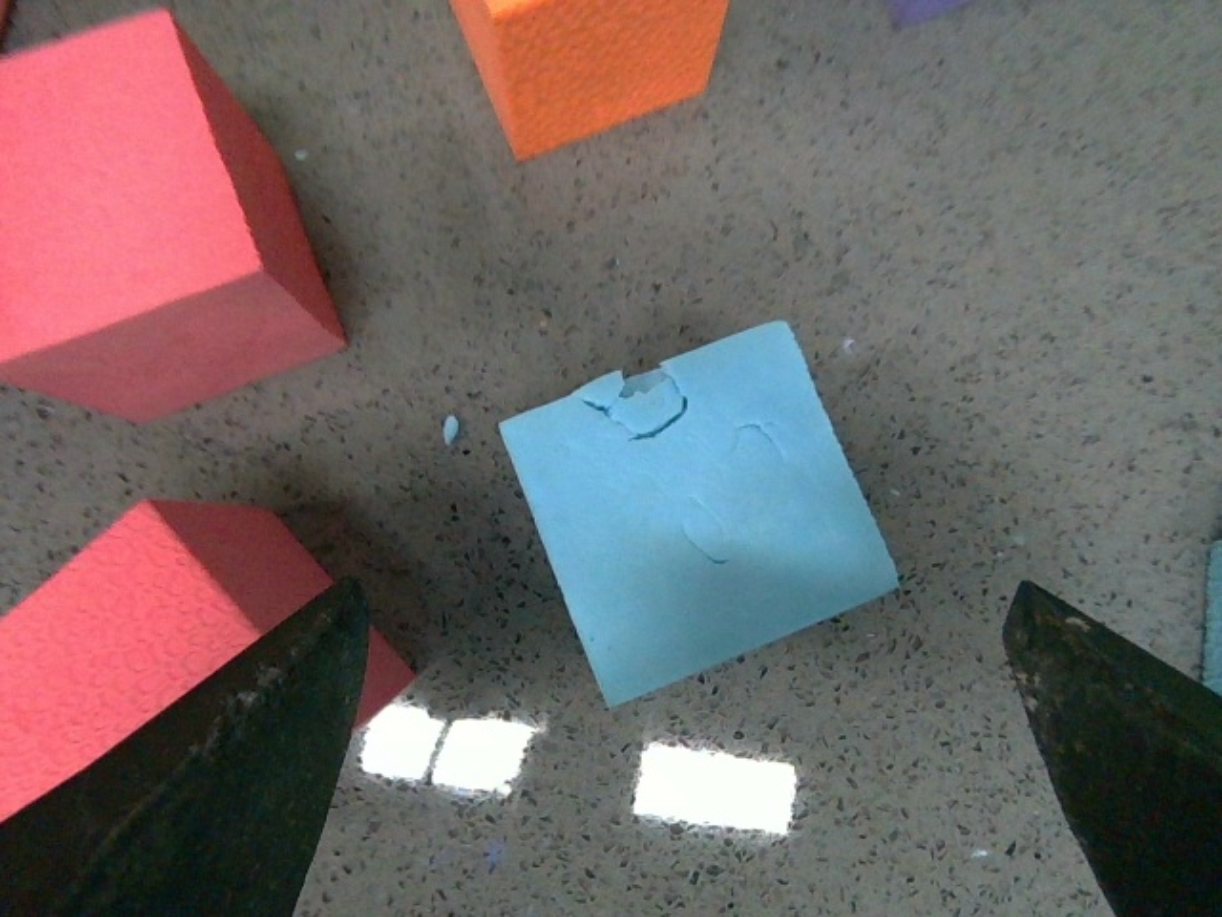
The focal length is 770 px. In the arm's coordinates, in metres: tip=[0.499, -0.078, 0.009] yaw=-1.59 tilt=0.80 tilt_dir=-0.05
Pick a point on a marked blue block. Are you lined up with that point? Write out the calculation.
Marked blue block: at (707, 524)
Spot straight below the gripper: (646, 645)
Error right in the image: about 0.011 m
Error up in the image: about 0.022 m
Image right, in the arm's axes = (cos(yaw), sin(yaw)) = (cos(-1.59), sin(-1.59)) = (-0.019, -1.000)
Image up, in the arm's axes = (-sin(yaw), cos(yaw)) = (1.000, -0.019)
Move = error right * image right + error up * image up = 0.011 * (-0.019, -1.000) + 0.022 * (1.000, -0.019) = (0.022, -0.011) m
Target = tip + move = (0.499, -0.078) + (0.022, -0.011) = (0.521, -0.089) m
Length of the move = sqrt(0.022^2 + (-0.011)^2) = 0.025 m
Lined up (within 0.02 m)? 0.025 >= 0.02, so no
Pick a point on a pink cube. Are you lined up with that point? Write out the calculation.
Pink cube: at (163, 287)
Spot straight below the gripper: (646, 645)
Error right in the image: about -0.092 m
Error up in the image: about 0.062 m
Image right, in the arm's axes = (cos(yaw), sin(yaw)) = (cos(-1.59), sin(-1.59)) = (-0.019, -1.000)
Image up, in the arm's axes = (-sin(yaw), cos(yaw)) = (1.000, -0.019)
Move = error right * image right + error up * image up = -0.092 * (-0.019, -1.000) + 0.062 * (1.000, -0.019) = (0.064, 0.091) m
Target = tip + move = (0.499, -0.078) + (0.064, 0.091) = (0.563, 0.013) m
Length of the move = sqrt(0.064^2 + 0.091^2) = 0.111 m
Lined up (within 0.02 m)? 0.111 >= 0.02, so no
